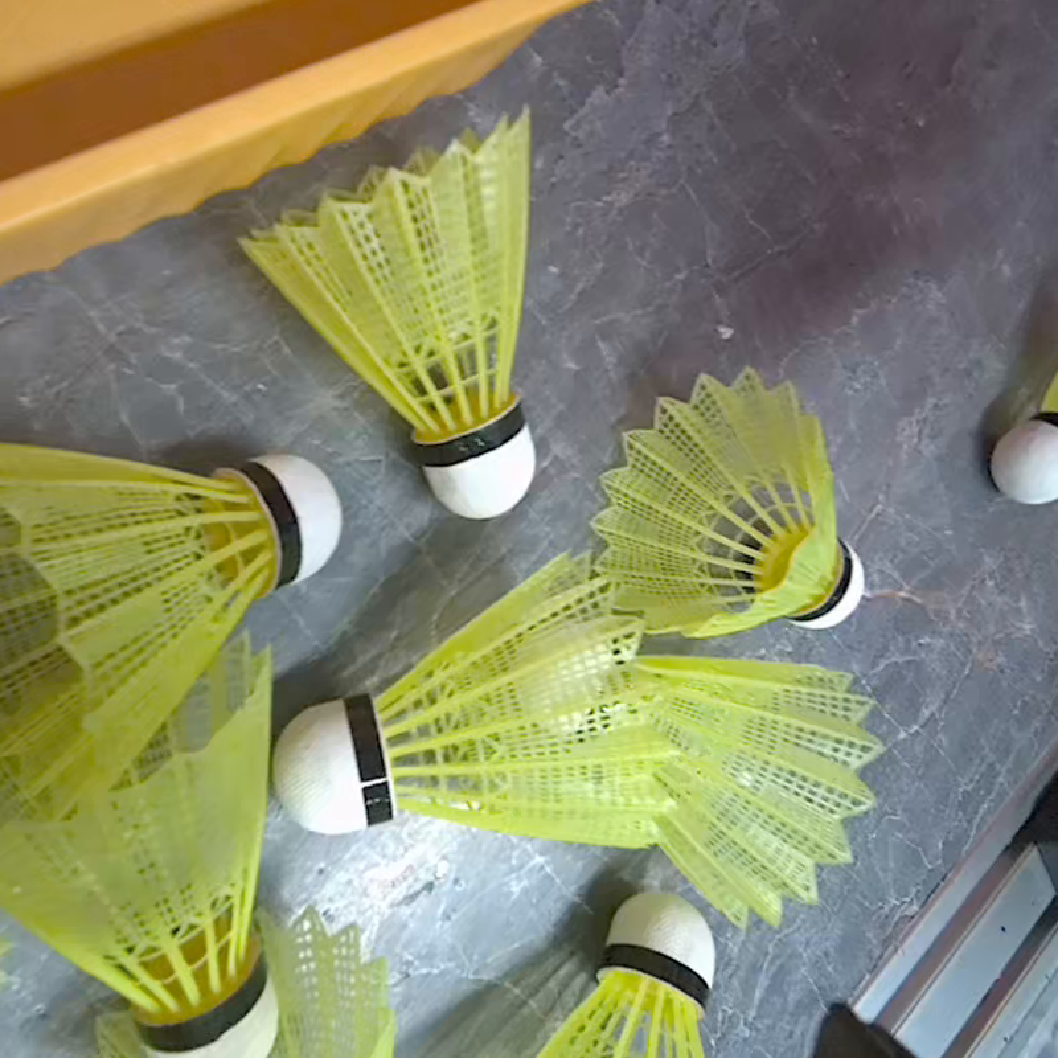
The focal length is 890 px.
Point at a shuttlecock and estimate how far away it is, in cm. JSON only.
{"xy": [402, 265], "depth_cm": 17.5}
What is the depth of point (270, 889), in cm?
20.3
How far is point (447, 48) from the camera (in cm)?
15.8
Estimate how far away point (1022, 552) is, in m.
0.328
